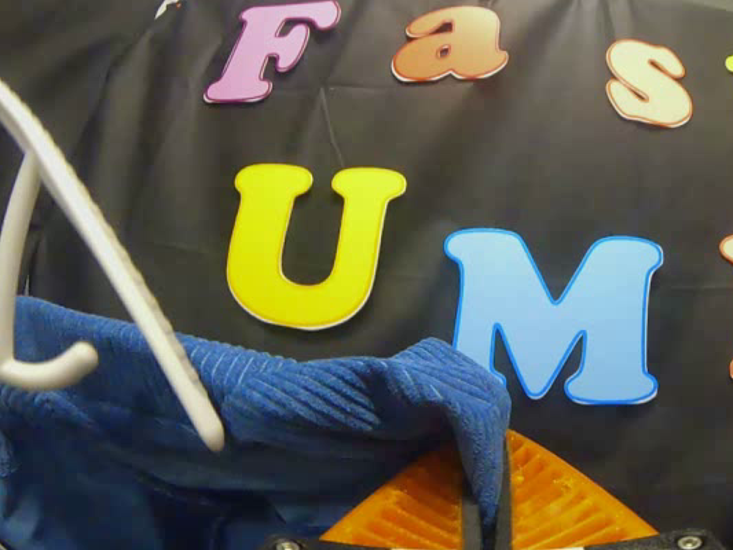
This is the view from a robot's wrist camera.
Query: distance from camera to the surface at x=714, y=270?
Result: 20.5 inches
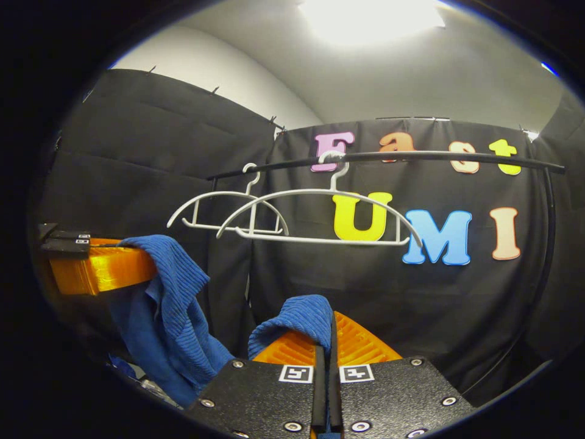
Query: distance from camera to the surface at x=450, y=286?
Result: 24.8 inches
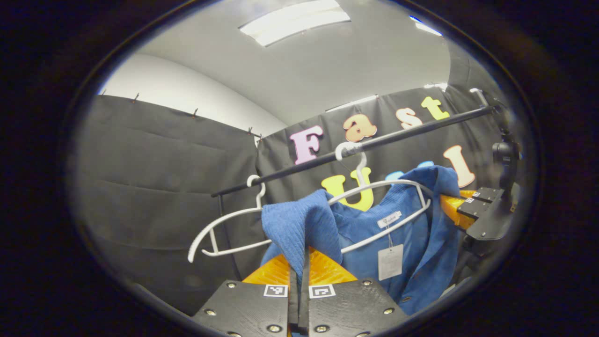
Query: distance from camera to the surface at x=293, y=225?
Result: 5.2 inches
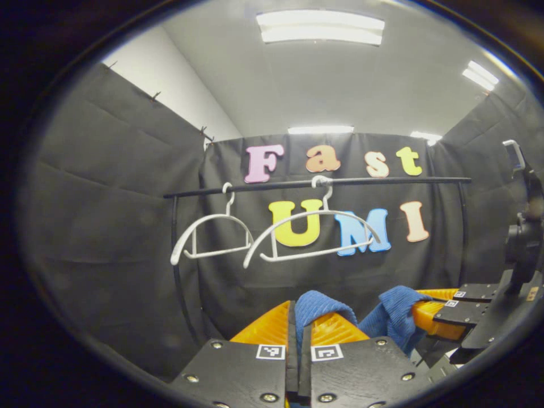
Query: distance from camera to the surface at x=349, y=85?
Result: 67.3 inches
